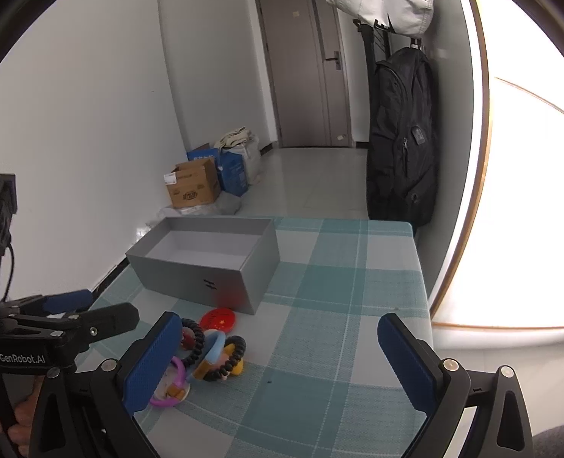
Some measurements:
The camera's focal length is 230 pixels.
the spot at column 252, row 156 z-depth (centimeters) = 163.3
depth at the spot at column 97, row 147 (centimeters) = 79.2
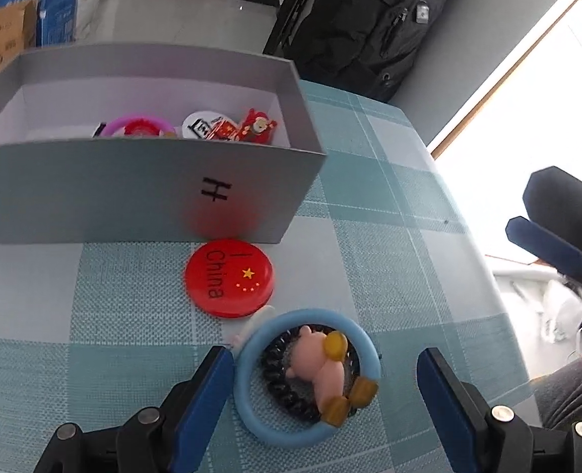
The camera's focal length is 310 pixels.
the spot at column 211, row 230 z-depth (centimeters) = 14.5
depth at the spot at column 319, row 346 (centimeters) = 11.7
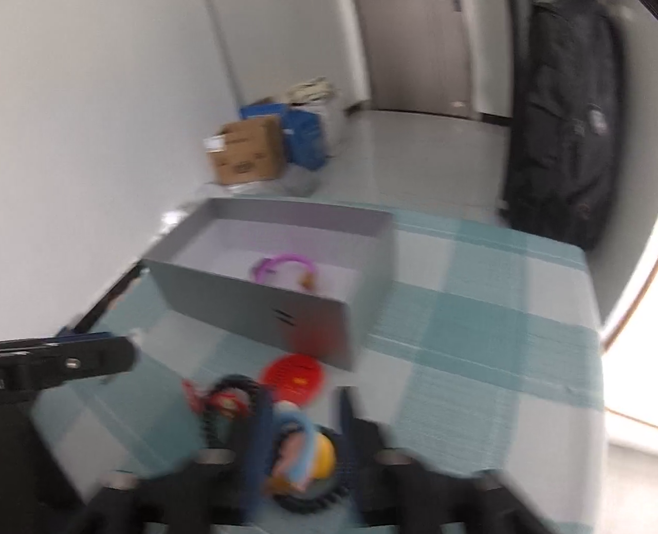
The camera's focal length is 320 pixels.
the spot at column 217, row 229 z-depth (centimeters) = 30.4
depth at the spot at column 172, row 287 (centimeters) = 23.1
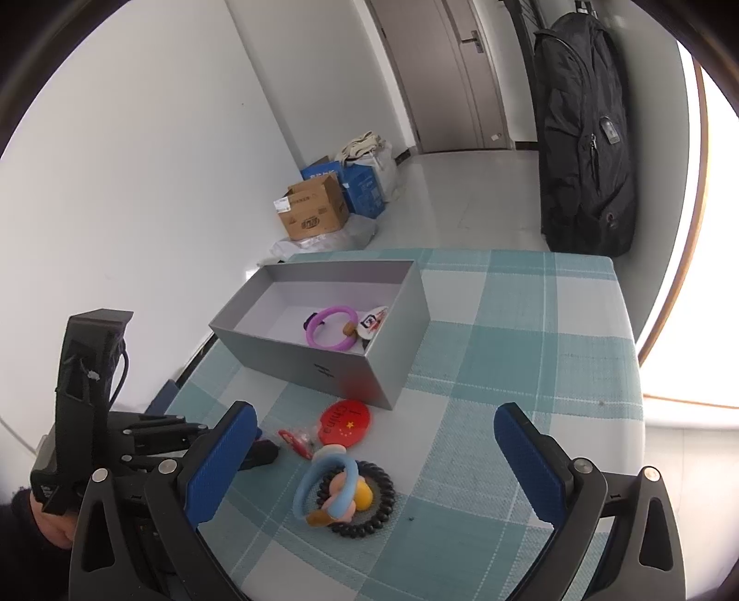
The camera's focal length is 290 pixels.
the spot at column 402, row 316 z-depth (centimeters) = 19.5
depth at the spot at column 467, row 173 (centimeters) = 163.1
